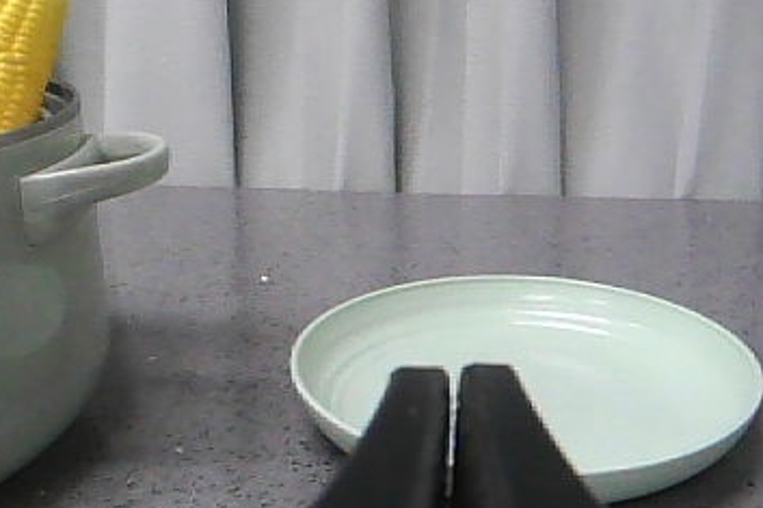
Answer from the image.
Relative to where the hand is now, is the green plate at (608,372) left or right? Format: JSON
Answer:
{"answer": "right"}
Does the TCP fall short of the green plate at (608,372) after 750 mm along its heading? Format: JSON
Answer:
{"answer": false}
